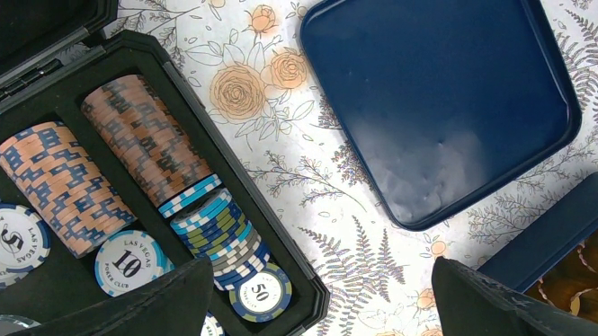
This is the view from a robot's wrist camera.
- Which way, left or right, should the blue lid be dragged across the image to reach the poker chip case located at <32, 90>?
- Left
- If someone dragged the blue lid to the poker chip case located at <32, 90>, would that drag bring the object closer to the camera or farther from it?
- Closer
